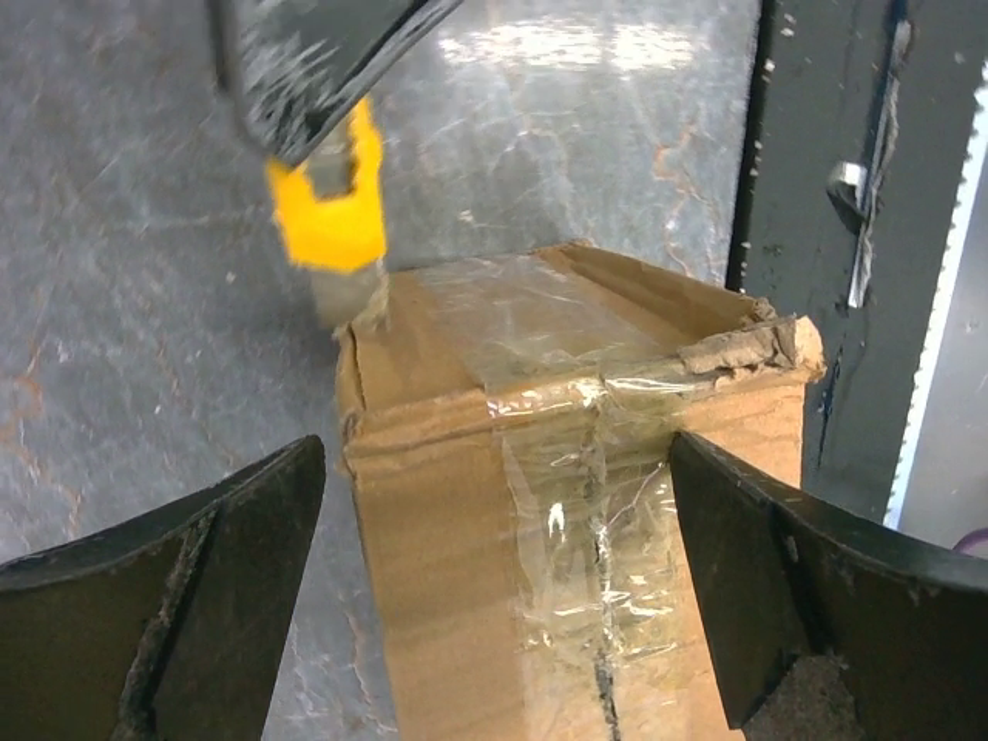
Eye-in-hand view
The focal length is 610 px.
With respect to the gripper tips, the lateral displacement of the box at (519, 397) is 0.5 cm right.
